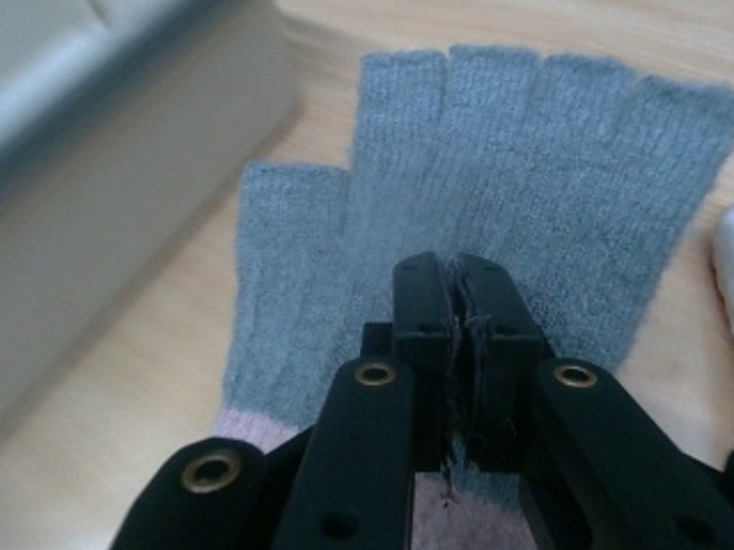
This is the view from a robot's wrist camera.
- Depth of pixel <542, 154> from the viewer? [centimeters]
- Roughly 10.3 cm.
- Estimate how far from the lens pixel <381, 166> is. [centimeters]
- The camera is 11.9 cm from pixel <381, 166>.
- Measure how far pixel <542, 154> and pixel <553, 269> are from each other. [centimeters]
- Roughly 2.5 cm.
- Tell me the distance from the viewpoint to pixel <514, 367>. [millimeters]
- It's 69 mm away.
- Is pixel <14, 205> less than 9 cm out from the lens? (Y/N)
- N
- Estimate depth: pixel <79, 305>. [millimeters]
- Close to 197 mm.
